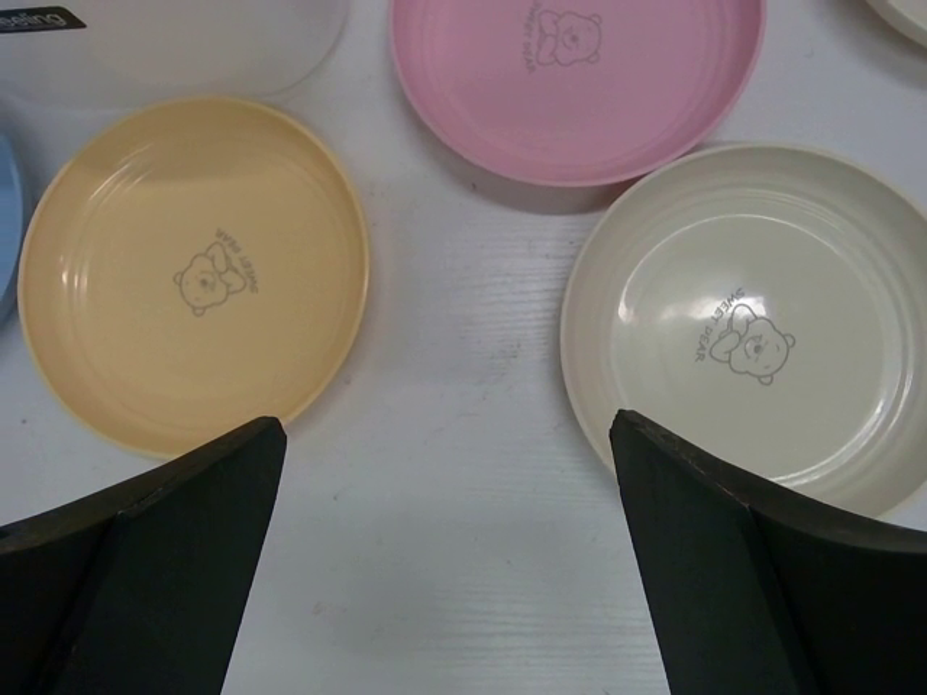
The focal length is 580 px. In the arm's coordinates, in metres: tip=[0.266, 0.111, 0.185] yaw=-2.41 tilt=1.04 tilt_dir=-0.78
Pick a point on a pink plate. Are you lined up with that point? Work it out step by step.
Pink plate: pixel (580, 73)
Spot straight below the gripper: (487, 434)
Gap right in the picture ≈ 0.056 m
Gap up in the picture ≈ 0.203 m
Picture right, in the arm's axes = (cos(yaw), sin(yaw)) = (cos(-2.41), sin(-2.41)) = (-0.744, -0.668)
Picture up, in the arm's axes = (-sin(yaw), cos(yaw)) = (0.668, -0.744)
Move = gap right × picture right + gap up × picture up = 0.056 × (-0.744, -0.668) + 0.203 × (0.668, -0.744) = (0.094, -0.188) m
New position = tip + move = (0.266, 0.111) + (0.094, -0.188) = (0.360, -0.077) m
Distance to move = √(0.094² + (-0.188)²) = 0.210 m
Lined up (within 0.02 m)? 0.210 ≥ 0.02, so no
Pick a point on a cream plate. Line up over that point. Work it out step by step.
Cream plate: pixel (753, 326)
Spot straight below the gripper: (487, 434)
Gap right in the picture ≈ 0.141 m
Gap up in the picture ≈ 0.055 m
Picture right, in the arm's axes = (cos(yaw), sin(yaw)) = (cos(-2.41), sin(-2.41)) = (-0.744, -0.668)
Picture up, in the arm's axes = (-sin(yaw), cos(yaw)) = (0.668, -0.744)
Move = gap right × picture right + gap up × picture up = 0.141 × (-0.744, -0.668) + 0.055 × (0.668, -0.744) = (-0.068, -0.135) m
New position = tip + move = (0.266, 0.111) + (-0.068, -0.135) = (0.198, -0.024) m
Distance to move = √((-0.068)² + (-0.135)²) = 0.151 m
Lined up before moving (within 0.02 m)? 0.151 ≥ 0.02, so no
